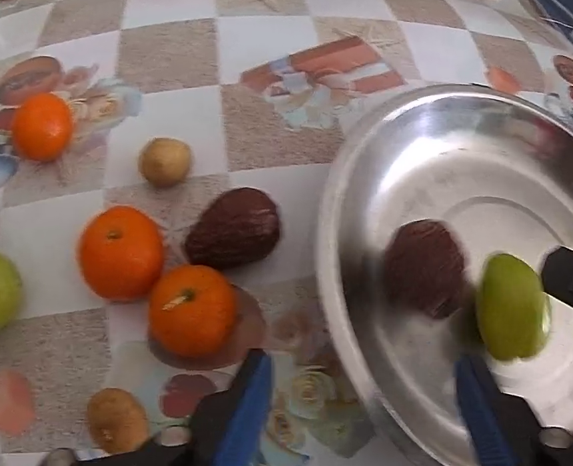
Input: Distance of the steel basin at pixel [520, 154] from the lens?
[a] 75.5 cm
[b] 42.6 cm
[c] 13.6 cm
[d] 24.1 cm
Output: d
Input: Which would the camera see as farther away: the oranges at pixel [194, 321] or the spot at pixel [78, 12]?
[a] the oranges at pixel [194, 321]
[b] the spot at pixel [78, 12]
Output: b
Input: In terms of distance from the camera, does the tabletop at pixel [167, 41] exceed the dark wrinkled fruit at pixel [427, 271]?
[a] Yes
[b] No
Output: a
Input: In the actual world, the tabletop at pixel [167, 41] is how far from the steel basin at pixel [520, 154]?
[a] 25.2 cm
[b] 15.1 cm
Output: a
Input: At what distance from the camera does the spot at pixel [445, 103] appear?
[a] 13.2 cm
[b] 22.0 cm
Output: b
Input: How far back from the lens is the spot at pixel [252, 55]?
[a] 25.0 cm
[b] 62.8 cm
[c] 39.6 cm
[d] 99.4 cm
Output: a
Input: What's the range from the camera to the spot at pixel [442, 345]?
[a] 18.7 cm
[b] 8.5 cm
Output: a
Input: Kindly provide the distance between the dark wrinkled fruit at pixel [427, 271] and the oranges at pixel [194, 321].
[a] 10.0 cm
[b] 3.6 cm
[c] 6.0 cm
Output: a
